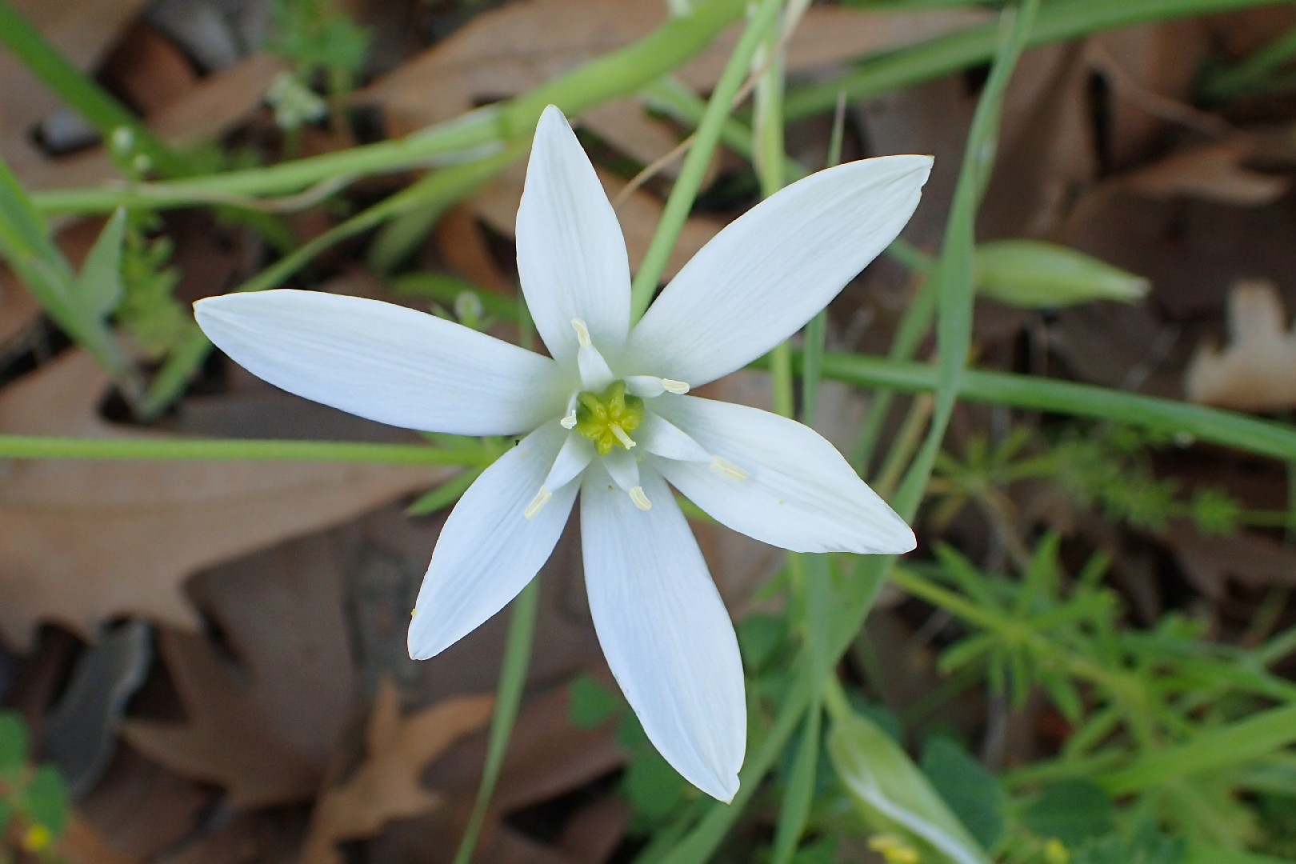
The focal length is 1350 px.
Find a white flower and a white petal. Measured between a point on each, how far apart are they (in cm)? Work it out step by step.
White flower: pixel (616, 422), depth ≈ 7.8 cm
White petal: pixel (384, 360), depth ≈ 6.9 cm
Offset in the image plane ≈ 1.2 cm
Depth offset = 7.8 − 6.9 = 0.9 cm
Total distance = √(offset in the image plane² + depth offset²) = √(1.2² + 0.9²) = 1.5 cm
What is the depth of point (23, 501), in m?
0.108
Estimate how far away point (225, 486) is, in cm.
10.8
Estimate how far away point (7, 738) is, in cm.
10.5
